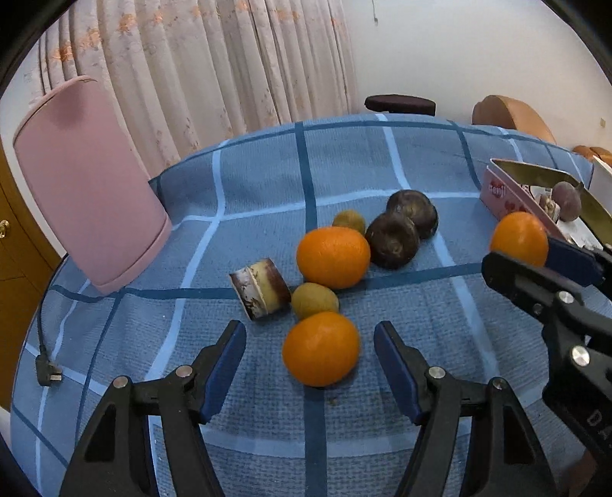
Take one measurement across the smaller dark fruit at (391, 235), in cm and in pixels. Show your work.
Actual span: about 4.0 cm
Edge pixels: (386, 211), (399, 267)
Span in pixels = sqrt((399 - 386)^2 + (267 - 211)^2) = 57 px
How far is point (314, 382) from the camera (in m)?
0.103
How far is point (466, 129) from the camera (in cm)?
22.6
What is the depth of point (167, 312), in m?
0.163
